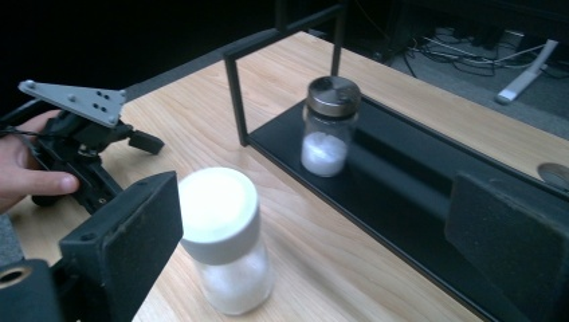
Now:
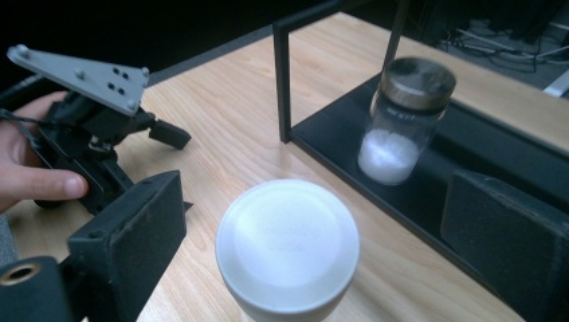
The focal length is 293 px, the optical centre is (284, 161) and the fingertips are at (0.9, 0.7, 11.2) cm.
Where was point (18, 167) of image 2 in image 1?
[23, 170]
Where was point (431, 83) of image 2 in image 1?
[341, 96]
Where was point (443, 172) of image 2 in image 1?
[368, 164]
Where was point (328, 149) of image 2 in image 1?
[278, 150]
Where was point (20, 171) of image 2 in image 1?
[25, 173]
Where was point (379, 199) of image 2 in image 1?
[314, 188]
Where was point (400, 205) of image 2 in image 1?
[331, 192]
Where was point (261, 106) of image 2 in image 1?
[225, 116]
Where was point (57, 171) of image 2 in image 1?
[54, 172]
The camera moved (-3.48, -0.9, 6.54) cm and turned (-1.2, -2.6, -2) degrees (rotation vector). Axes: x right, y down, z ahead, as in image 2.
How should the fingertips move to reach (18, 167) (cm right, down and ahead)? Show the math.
In image 1: (23, 170)
Lens distortion: small
With the camera's turn undone = (23, 170) rotated by (1.2, 2.6, 2) degrees = (46, 155)
Disparity in x = 46 − 18 = 28 px
Pixels from centre = 46 − 284 = -238 px
Depth = (focal length × move right − pixels from centre × move ahead) ÷ disparity = (293 × (-3.48) − (-238) × 6.54) ÷ 28 = (-1019.64 − (-1556.52)) ÷ 28 = 536.88 ÷ 28 = 19.2 cm
Right of the camera ≈ -17.6 cm
Down from the camera ≈ 0.4 cm
Offset = (right, down, depth) − fingertips = (-17.6, 0.4, 19.2) − (0.9, 0.7, 11.2) = (-18.5, -0.3, 8.0) cm
Between the fingers? no
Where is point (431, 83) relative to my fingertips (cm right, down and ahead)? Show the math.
In image 1: (341, 96)
Lens distortion: small
With the camera's turn undone = (341, 96) rotated by (1.2, 2.6, 2) degrees = (358, 91)
Disparity in x = 358 − 431 = -73 px
Pixels from centre = 358 − 284 = 74 px
Depth = (focal length × move right − pixels from centre × move ahead) ÷ disparity = (293 × (-3.48) − 74 × 6.54) ÷ (-73) = (-1019.64 − 483.96) ÷ (-73) = -1503.6 ÷ (-73) = 20.6 cm
Right of the camera = (x − centre x) × depth ÷ focal length = (431 − 284) × 20.6 ÷ 293 = 10.3 cm
Down from the camera = (y − centre y) × depth ÷ focal length = (83 − 161) × 20.6 ÷ 293 = -5.5 cm
Offset = (right, down, depth) − fingertips = (10.3, -5.5, 20.6) − (0.9, 0.7, 11.2) = (9.4, -6.2, 9.4) cm
Between the fingers? no
